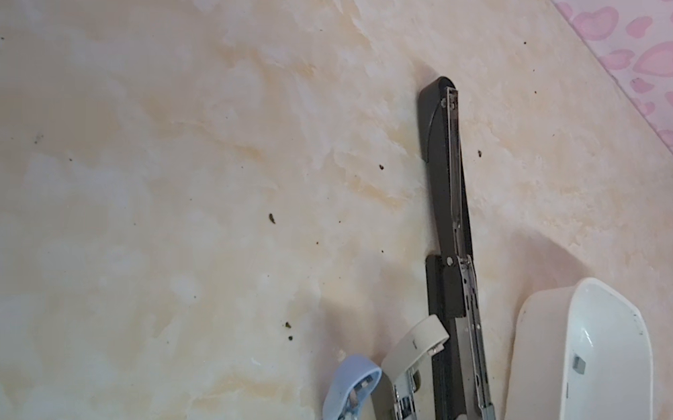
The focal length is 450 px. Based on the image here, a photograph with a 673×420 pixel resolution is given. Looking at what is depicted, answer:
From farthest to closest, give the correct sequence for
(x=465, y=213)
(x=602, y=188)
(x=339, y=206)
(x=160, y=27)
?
(x=602, y=188), (x=465, y=213), (x=339, y=206), (x=160, y=27)

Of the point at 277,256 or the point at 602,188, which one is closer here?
the point at 277,256

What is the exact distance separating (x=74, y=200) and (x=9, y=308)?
5.1 cm

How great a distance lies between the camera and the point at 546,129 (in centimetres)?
48.8

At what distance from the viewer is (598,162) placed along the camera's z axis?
551 millimetres

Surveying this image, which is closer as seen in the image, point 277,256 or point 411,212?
point 277,256

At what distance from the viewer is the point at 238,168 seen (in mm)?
291

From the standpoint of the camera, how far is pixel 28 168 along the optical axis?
239 millimetres

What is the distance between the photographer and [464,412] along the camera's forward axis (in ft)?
1.134

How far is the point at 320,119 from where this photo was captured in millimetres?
327

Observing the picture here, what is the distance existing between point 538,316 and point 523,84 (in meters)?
0.242

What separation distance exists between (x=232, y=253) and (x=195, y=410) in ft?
0.265

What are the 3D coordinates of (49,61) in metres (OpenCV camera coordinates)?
(-0.138, -0.069, 0.249)

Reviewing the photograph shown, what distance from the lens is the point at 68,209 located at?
24.5cm

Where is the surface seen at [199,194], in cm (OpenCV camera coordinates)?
(-7.6, -0.9, 27.8)

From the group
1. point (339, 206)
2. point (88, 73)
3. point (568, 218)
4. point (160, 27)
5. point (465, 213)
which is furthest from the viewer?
point (568, 218)

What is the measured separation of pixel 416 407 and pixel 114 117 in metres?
0.251

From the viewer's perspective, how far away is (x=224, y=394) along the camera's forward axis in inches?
10.61

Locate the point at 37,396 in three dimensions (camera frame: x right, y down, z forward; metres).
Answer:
(-0.130, 0.078, 0.229)

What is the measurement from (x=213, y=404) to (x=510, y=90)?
389 mm

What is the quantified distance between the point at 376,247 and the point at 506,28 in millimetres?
300

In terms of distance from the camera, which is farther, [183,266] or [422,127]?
[422,127]

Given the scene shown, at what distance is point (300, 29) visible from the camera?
32.9 centimetres
